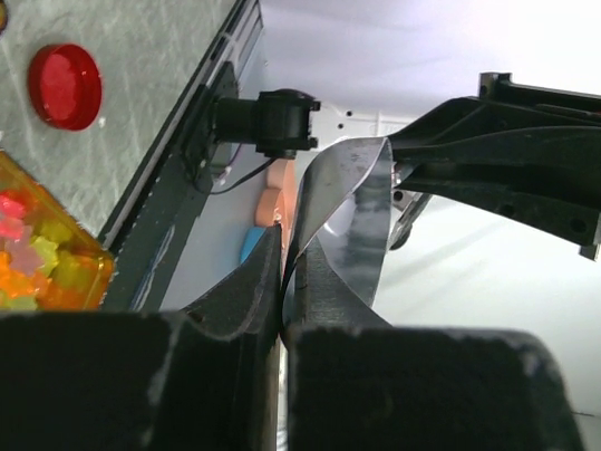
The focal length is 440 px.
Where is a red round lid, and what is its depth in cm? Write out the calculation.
Pixel: (62, 76)
Edge pixels: (65, 45), (65, 128)
Apparent span = 128 - 45 = 83 px
True span ≈ 6.1 cm
Depth = focal length * true span / apparent span = 440 * 6.1 / 83 = 32.3 cm
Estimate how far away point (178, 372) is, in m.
0.037
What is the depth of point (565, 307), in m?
1.308
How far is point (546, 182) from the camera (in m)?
0.216
